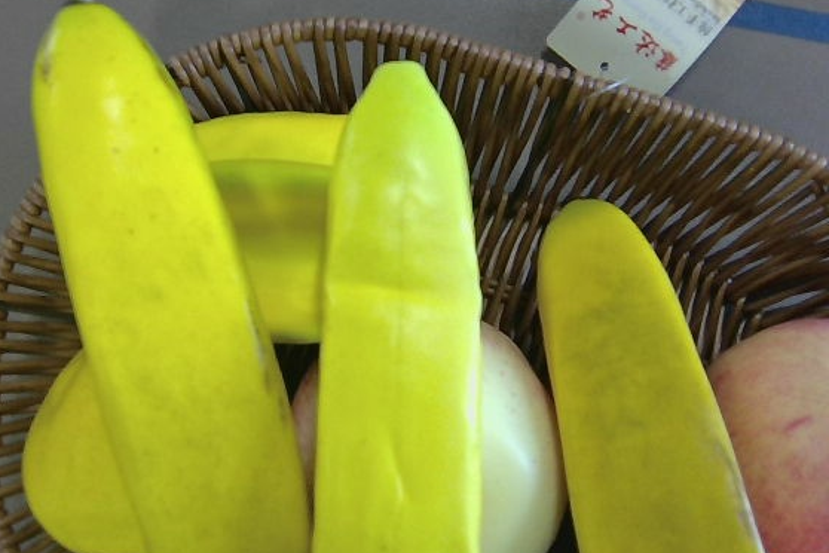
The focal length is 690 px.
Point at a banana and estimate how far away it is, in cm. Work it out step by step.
Location: (666, 529)
Opposite edges: (560, 434), (711, 394)
Size in pixels = √((711 - 560)² + (434 - 394)²) = 156 px
Physical size ≈ 3.6 cm
Distance from the camera = focal length · physical size / size in pixels = 690 · 3.6 / 156 = 15.9 cm
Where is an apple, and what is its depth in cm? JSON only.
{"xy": [771, 378], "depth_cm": 17.3}
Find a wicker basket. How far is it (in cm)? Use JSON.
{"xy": [728, 199], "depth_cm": 21.1}
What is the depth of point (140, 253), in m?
0.14
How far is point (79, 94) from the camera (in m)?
0.14
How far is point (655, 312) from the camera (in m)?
0.17
